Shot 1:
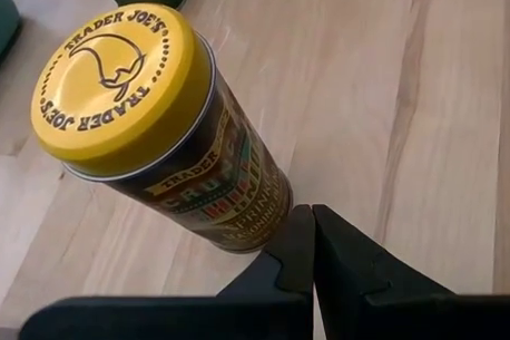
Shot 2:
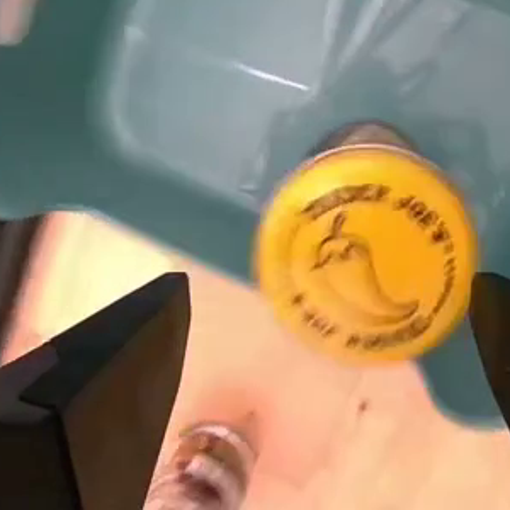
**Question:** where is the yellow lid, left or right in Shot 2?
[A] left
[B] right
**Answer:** B

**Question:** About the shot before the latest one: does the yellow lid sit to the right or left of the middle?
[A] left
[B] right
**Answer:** A

